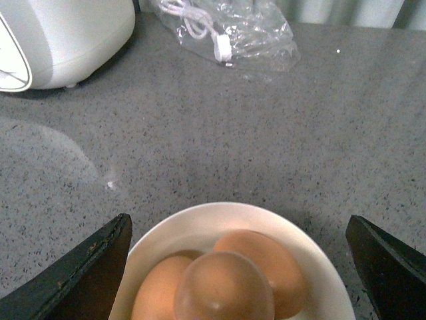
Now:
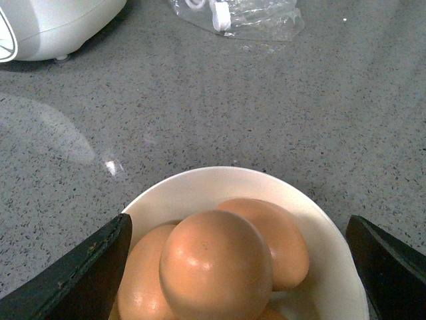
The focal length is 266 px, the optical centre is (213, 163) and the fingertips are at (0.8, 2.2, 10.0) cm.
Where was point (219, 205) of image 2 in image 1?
[223, 239]
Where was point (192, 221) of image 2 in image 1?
[201, 265]
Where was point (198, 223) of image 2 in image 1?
[208, 267]
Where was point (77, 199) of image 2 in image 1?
[87, 227]
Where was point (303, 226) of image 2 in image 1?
[300, 257]
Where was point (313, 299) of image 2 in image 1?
out of view
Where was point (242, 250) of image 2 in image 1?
[248, 293]
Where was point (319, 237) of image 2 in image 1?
[314, 267]
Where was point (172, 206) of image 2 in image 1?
[177, 239]
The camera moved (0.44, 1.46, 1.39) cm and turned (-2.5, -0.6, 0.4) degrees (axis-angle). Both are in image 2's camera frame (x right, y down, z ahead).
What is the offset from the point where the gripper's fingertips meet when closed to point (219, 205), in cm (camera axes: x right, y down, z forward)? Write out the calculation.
Match in image 1: (223, 239)
Lens distortion: small
With the camera's turn undone = (223, 239) rotated by (2.5, 0.6, -0.4) degrees = (226, 227)
Shift in y = 227 - 205 = 22 px
Pixels from centre = 227 - 163 = 64 px
Depth = (focal length · move down - pixels from centre · move ahead) / shift = (266 · 1.46 - 64 · 1.39) / 22 = (388.36 - 88.96) / 22 = 299.4 / 22 = 13.6 cm
Right of the camera = (x - centre x) · depth / focal length = (219 - 213) · 13.6 / 266 = 0.3 cm
Down from the camera = (y - centre y) · depth / focal length = (205 - 163) · 13.6 / 266 = 2.1 cm
Offset = (right, down, depth) - fingertips = (0.3, 2.1, 13.6) - (0.8, 2.2, 10.0) = (-0.5, -0.1, 3.6) cm
Would closing now pinch that exact spot? no
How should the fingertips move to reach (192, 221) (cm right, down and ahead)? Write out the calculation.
Match in image 1: (201, 265)
Lens distortion: small
With the camera's turn undone = (201, 265) rotated by (2.5, 0.6, -0.4) degrees = (205, 252)
Shift in y = 252 - 221 = 31 px
Pixels from centre = 252 - 163 = 89 px
Depth = (focal length · move down - pixels from centre · move ahead) / shift = (266 · 1.46 - 89 · 1.39) / 31 = (388.36 - 123.71) / 31 = 264.65 / 31 = 8.5 cm
Right of the camera = (x - centre x) · depth / focal length = (192 - 213) · 8.5 / 266 = -0.7 cm
Down from the camera = (y - centre y) · depth / focal length = (221 - 163) · 8.5 / 266 = 1.9 cm
Offset = (right, down, depth) - fingertips = (-0.7, 1.9, 8.5) - (0.8, 2.2, 10.0) = (-1.5, -0.3, -1.5) cm
Would closing now pinch that exact spot? maybe
